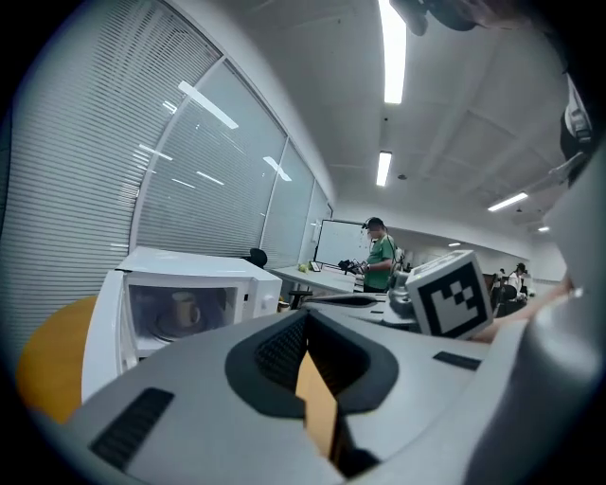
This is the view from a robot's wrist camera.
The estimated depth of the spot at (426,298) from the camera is 0.087 metres.
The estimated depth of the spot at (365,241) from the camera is 2.601 metres.
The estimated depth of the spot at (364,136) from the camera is 2.463 metres.
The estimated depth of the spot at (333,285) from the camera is 1.534 metres.
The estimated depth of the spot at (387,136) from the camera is 2.328 metres.
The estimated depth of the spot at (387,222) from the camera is 3.918 metres.
